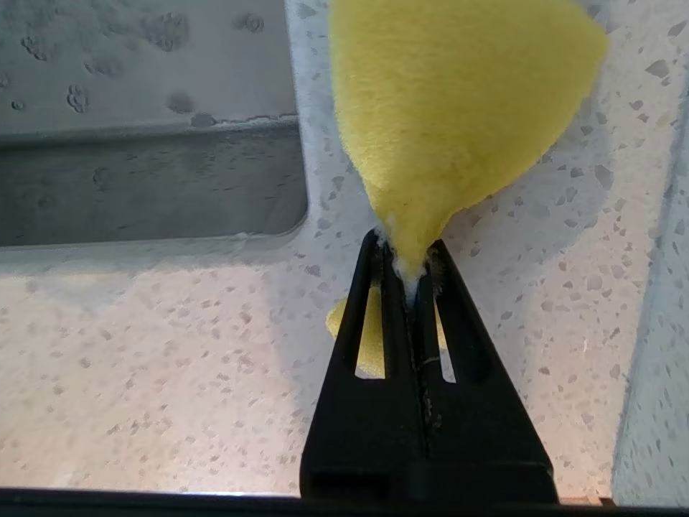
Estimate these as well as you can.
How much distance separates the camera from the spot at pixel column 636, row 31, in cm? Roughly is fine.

11 centimetres

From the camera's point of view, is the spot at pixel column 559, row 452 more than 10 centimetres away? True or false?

true

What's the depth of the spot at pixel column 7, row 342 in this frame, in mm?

163 millimetres

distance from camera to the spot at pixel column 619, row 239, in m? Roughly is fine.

0.13 metres

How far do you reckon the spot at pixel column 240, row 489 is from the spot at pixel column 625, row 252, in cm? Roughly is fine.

16 centimetres

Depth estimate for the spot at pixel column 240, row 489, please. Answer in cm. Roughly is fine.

18 centimetres

